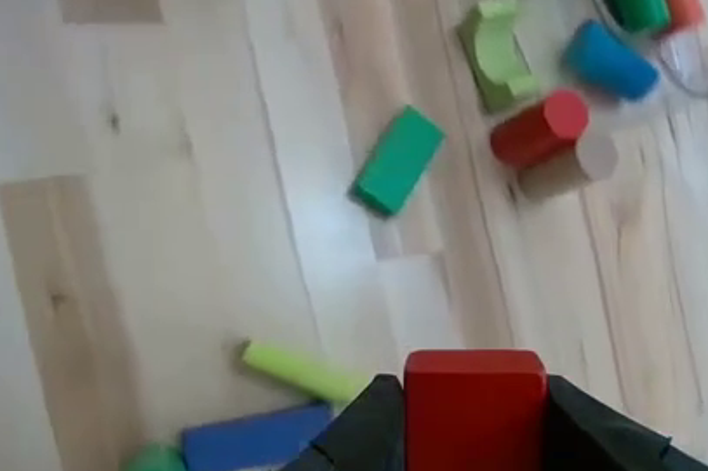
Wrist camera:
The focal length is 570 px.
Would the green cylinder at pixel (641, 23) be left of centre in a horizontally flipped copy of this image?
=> yes
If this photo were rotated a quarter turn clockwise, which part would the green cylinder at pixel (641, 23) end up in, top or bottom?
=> bottom
